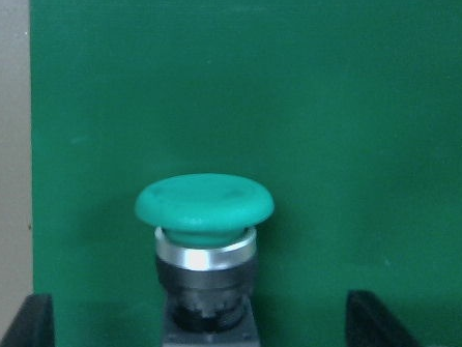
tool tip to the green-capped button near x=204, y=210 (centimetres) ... 4
